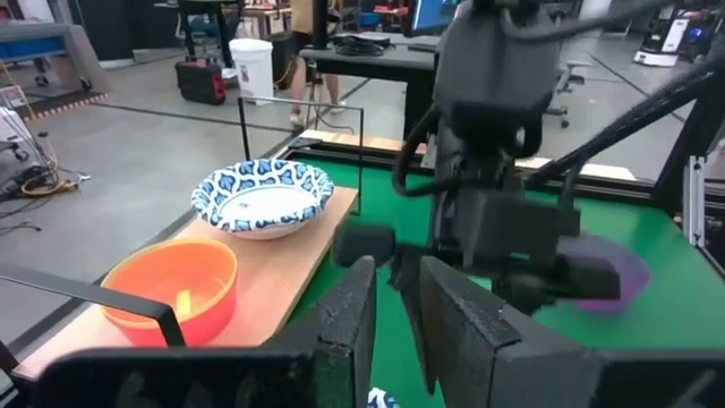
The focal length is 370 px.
| the orange-red bowl at 179,272 fingertip range | 34.4 centimetres |
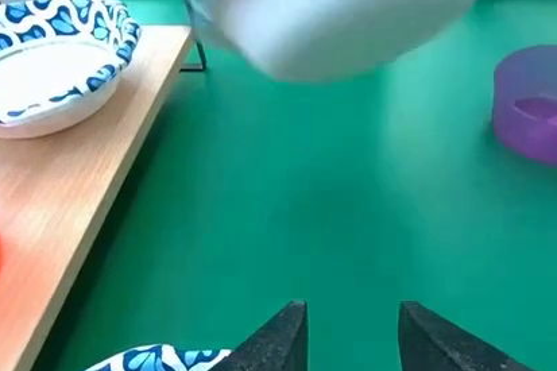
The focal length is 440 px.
| the patterned bowl at 8,74 fingertip range | 40.3 centimetres |
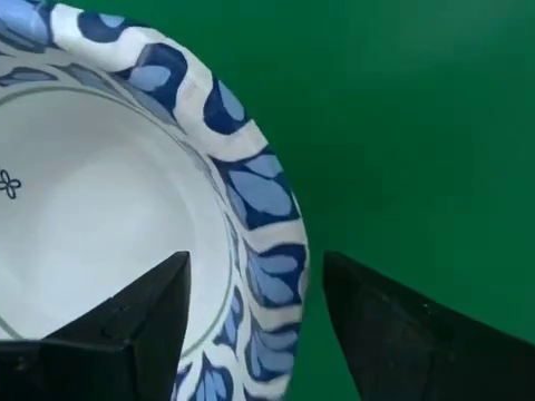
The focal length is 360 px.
| the patterned bowl at 71,160 fingertip range | 8.7 centimetres |
